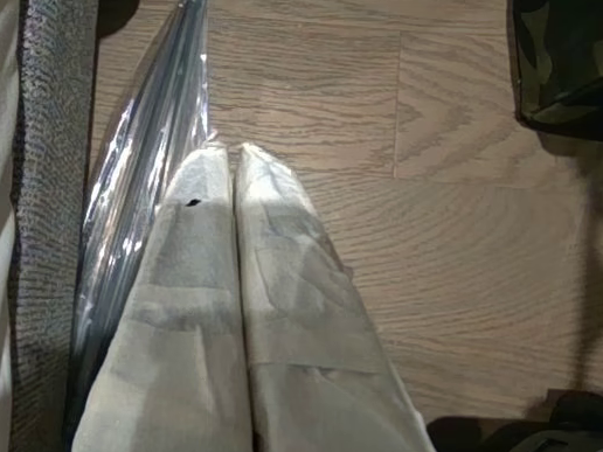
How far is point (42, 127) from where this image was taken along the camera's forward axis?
348 millimetres

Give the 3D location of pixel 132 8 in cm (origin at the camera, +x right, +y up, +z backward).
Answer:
(-15.3, 19.6, -66.1)

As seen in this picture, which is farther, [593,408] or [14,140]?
[593,408]

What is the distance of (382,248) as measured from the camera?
686 mm

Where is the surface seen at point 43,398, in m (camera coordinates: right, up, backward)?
(-0.133, -0.090, -0.375)

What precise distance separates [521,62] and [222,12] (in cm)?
26.5

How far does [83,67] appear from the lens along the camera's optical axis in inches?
18.39

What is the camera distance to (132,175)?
0.63 metres

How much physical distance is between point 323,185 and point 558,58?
0.689 feet

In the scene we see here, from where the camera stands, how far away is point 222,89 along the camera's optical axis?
26.52 inches

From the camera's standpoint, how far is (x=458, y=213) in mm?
699

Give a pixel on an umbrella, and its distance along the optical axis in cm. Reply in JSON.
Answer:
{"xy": [157, 126], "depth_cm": 64.0}

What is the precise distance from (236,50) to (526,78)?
250 millimetres

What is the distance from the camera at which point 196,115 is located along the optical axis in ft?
2.13

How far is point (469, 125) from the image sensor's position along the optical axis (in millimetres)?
706

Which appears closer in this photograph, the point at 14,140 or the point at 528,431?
the point at 14,140

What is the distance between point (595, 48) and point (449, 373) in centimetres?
28.7
